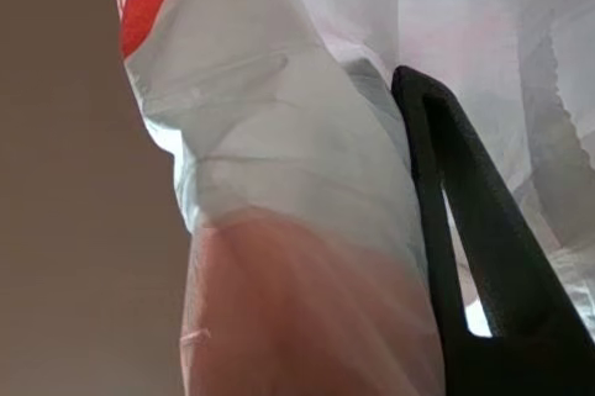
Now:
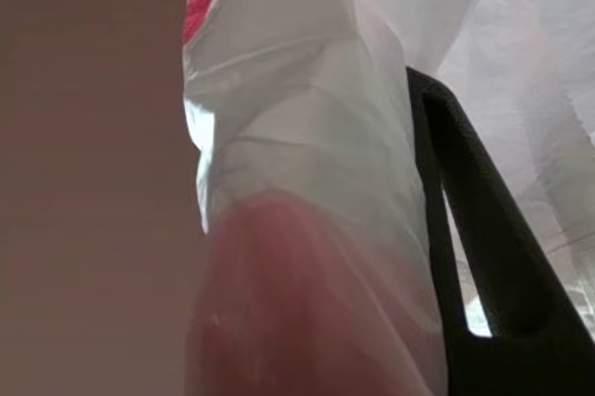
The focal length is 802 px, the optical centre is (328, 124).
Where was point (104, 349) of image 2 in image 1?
[21, 100]
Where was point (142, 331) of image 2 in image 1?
[57, 74]
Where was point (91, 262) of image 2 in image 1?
out of view
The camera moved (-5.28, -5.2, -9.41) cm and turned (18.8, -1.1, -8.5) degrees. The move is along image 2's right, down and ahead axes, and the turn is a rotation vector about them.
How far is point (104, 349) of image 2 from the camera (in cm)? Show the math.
In image 1: (21, 100)
Lens distortion: small
Without the rotation = (21, 100) rotated by (-18.8, 1.1, 8.5) degrees = (15, 322)
Shift in x = 15 - 104 = -89 px
Pixels from centre = 15 - 328 = -313 px
Depth = (focal length * move right - pixels from centre * move ahead) / shift = (802 * (-5.28) - (-313) * (-9.41)) / (-89) = (-4234.56 - 2945.33) / (-89) = -7179.89 / (-89) = 80.7 cm
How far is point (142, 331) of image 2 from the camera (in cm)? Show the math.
In image 1: (57, 74)
Lens distortion: small
Without the rotation = (57, 74) rotated by (-18.8, 1.1, 8.5) degrees = (58, 301)
Shift in x = 58 - 142 = -84 px
Pixels from centre = 58 - 328 = -270 px
Depth = (focal length * move right - pixels from centre * move ahead) / shift = (802 * (-5.28) - (-270) * (-9.41)) / (-84) = (-4234.56 - 2540.7) / (-84) = -6775.26 / (-84) = 80.7 cm
